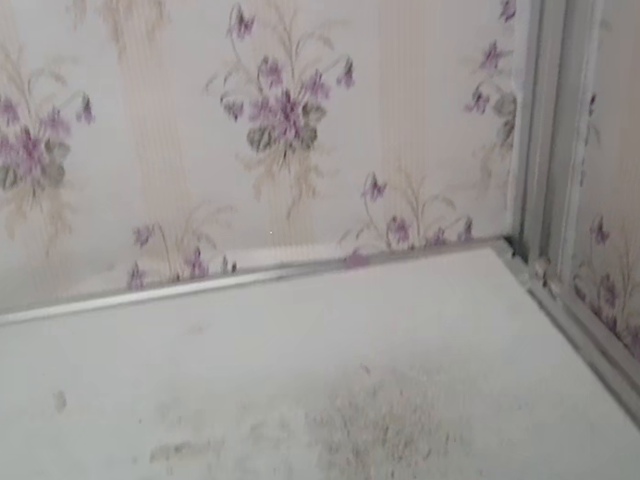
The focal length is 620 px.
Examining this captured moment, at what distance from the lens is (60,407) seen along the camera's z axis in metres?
0.43

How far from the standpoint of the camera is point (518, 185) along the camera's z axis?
0.61 metres

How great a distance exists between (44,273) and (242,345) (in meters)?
0.23

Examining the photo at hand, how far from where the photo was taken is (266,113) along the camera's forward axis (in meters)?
0.56

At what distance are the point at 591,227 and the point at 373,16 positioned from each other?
0.24 meters

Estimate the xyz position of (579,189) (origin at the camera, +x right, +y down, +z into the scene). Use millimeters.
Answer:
(205, -42, 533)

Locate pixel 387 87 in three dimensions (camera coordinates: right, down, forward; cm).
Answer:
(5.8, -13.2, 56.7)

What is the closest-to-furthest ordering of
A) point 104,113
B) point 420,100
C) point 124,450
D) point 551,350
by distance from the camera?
1. point 124,450
2. point 551,350
3. point 104,113
4. point 420,100

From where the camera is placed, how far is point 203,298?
0.53 m

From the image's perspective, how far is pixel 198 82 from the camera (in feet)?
1.75

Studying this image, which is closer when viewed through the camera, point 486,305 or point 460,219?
point 486,305

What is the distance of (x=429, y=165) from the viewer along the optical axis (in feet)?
2.01

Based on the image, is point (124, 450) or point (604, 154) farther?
point (604, 154)

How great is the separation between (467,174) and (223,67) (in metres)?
0.25

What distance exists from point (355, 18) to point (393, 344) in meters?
0.26

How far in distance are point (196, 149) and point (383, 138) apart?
175 mm

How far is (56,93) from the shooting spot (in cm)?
50.7

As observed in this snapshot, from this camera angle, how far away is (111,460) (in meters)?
0.39

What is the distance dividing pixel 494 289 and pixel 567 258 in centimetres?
8.3

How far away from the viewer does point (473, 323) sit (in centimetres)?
49.8

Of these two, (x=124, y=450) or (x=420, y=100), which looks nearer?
(x=124, y=450)

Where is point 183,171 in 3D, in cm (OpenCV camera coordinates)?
(-12.9, -6.1, 56.7)

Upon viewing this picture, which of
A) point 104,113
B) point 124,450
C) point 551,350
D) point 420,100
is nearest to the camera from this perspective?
point 124,450
